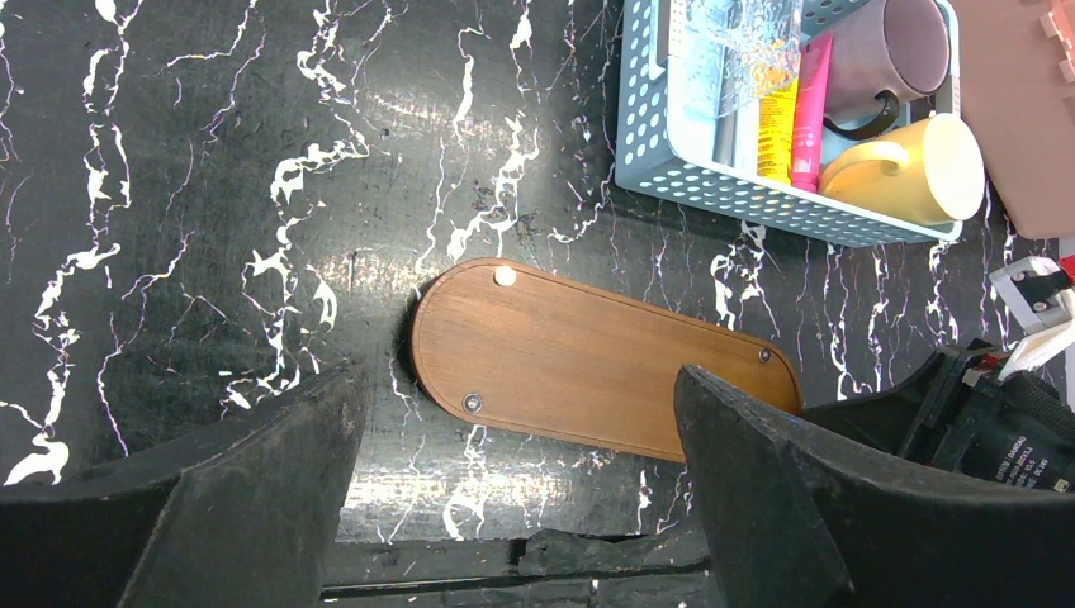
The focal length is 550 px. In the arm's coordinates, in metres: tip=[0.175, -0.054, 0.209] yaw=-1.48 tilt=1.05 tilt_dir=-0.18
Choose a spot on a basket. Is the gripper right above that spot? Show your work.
Basket: pixel (666, 170)
Where the gripper would land: (387, 372)
Error right in the image ≈ 0.162 m
Error up in the image ≈ 0.130 m
Image right, in the arm's axes = (cos(yaw), sin(yaw)) = (cos(-1.48), sin(-1.48)) = (0.091, -0.996)
Image up, in the arm's axes = (-sin(yaw), cos(yaw)) = (0.996, 0.091)
Move = error right × image right + error up × image up = 0.162 × (0.091, -0.996) + 0.130 × (0.996, 0.091) = (0.144, -0.150) m
Goal = tip + move = (0.175, -0.054) + (0.144, -0.150) = (0.319, -0.204) m
Length of the move = √(0.144² + (-0.150)²) = 0.208 m
Lined up (within 0.02 m)? 0.208 ≥ 0.02, so no
